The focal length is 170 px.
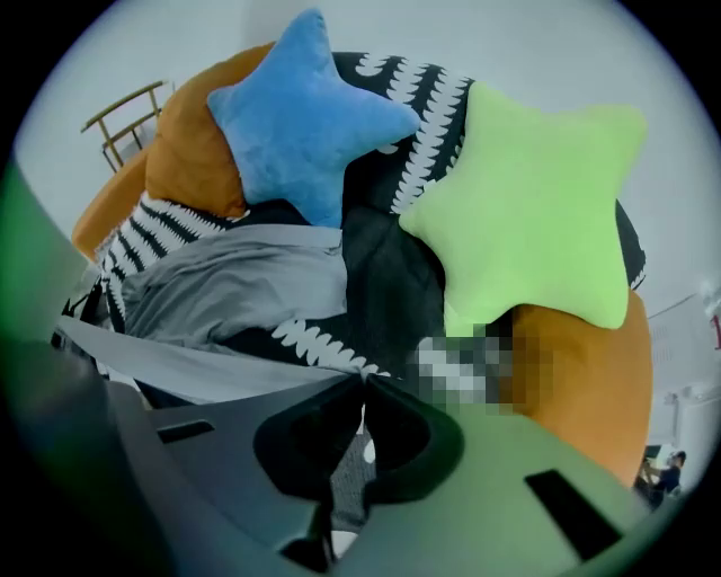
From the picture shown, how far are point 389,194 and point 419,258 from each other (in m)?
0.146

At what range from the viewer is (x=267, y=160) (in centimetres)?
19.3

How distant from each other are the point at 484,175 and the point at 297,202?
0.282 m

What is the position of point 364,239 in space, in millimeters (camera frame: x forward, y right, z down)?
(304, 2, -91)

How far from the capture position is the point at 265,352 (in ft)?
0.664

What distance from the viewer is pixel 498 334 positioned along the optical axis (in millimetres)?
246

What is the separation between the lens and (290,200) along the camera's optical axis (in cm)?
27.3

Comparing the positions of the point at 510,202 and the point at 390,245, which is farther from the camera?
the point at 390,245

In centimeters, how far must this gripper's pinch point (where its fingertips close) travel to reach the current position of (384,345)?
12.4

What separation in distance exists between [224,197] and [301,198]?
18.0cm

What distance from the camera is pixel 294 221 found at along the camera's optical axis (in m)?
0.312

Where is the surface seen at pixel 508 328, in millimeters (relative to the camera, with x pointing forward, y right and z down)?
(227, 240, 65)

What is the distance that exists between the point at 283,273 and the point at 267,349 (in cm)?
11.9

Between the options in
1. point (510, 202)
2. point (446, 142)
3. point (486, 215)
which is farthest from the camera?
point (446, 142)

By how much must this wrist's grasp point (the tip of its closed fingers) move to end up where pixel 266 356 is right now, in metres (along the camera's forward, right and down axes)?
(0.093, -0.122, 0.037)

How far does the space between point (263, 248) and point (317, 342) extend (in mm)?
190

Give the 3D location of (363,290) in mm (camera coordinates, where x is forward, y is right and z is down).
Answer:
(255, 0, 2)

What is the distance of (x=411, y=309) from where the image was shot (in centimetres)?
25.1

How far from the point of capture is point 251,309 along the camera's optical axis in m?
0.226

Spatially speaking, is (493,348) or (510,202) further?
(493,348)

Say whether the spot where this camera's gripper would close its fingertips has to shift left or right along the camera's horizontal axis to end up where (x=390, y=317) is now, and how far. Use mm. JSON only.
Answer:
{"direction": "right", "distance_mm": 46}

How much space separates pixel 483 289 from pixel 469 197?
11.1 cm

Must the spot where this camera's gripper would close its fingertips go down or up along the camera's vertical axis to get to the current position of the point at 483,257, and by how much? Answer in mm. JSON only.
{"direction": "up", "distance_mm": 89}

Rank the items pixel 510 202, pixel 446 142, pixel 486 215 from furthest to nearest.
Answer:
pixel 446 142, pixel 486 215, pixel 510 202

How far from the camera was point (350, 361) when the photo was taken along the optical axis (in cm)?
21.0

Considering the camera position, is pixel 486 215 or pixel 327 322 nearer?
pixel 486 215

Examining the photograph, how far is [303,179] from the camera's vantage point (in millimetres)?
222
